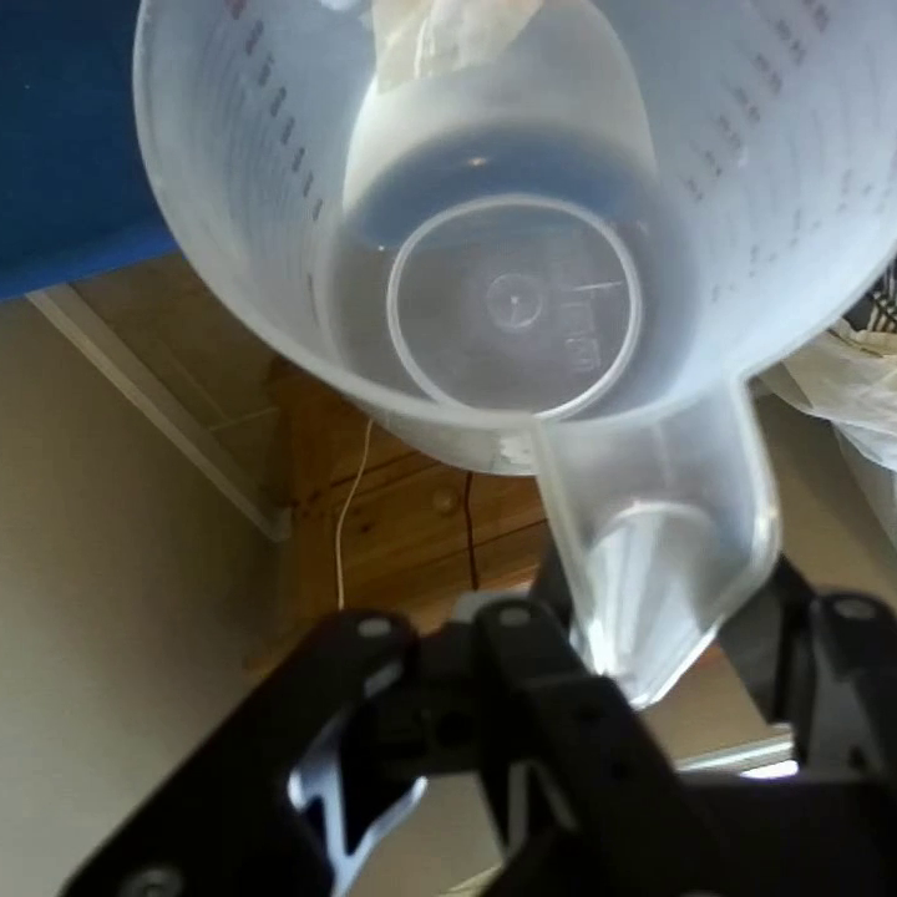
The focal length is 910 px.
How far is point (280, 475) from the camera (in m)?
1.984
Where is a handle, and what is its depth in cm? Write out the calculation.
Pixel: (660, 502)
Edge pixels: (640, 411), (696, 656)
Apparent size = √((696 − 640)² + (656 − 411)²) = 251 px
Real size ≈ 4.1 cm
Depth = focal length × real size / apparent size = 910 × 4.1 / 251 = 14.9 cm
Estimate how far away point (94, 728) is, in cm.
119.8
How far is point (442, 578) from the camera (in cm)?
149.2
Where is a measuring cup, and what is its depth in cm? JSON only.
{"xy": [533, 207], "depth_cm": 23.9}
